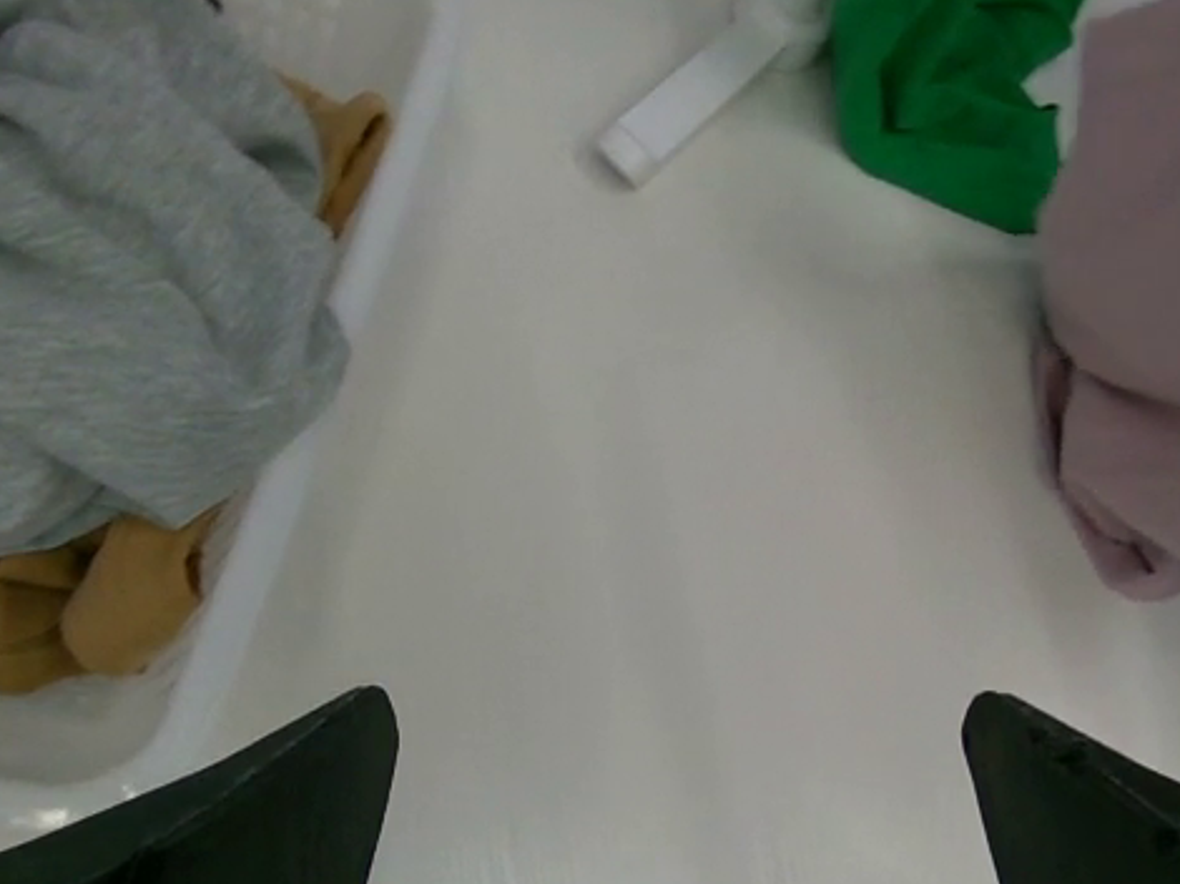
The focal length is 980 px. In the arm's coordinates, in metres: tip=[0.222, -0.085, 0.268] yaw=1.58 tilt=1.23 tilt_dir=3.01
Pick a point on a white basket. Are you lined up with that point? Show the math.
White basket: at (134, 744)
Where the gripper would land if lowered straight down: (431, 836)
Error right in the image ≈ -0.095 m
Error up in the image ≈ 0.014 m
Image right, in the arm's axes = (cos(yaw), sin(yaw)) = (cos(1.58), sin(1.58)) = (-0.009, 1.000)
Image up, in the arm's axes = (-sin(yaw), cos(yaw)) = (-1.000, -0.009)
Move = error right × image right + error up × image up = -0.095 × (-0.009, 1.000) + 0.014 × (-1.000, -0.009) = (-0.013, -0.095) m
Target = tip + move = (0.222, -0.085) + (-0.013, -0.095) = (0.209, -0.180) m
Distance to move = √((-0.013)² + (-0.095)²) = 0.096 m
Lined up (within 0.02 m)? 0.096 ≥ 0.02, so no
